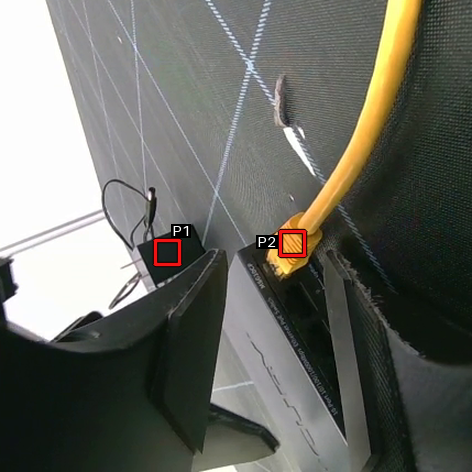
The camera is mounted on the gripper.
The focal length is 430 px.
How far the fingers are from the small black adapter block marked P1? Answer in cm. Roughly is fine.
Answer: 18 cm
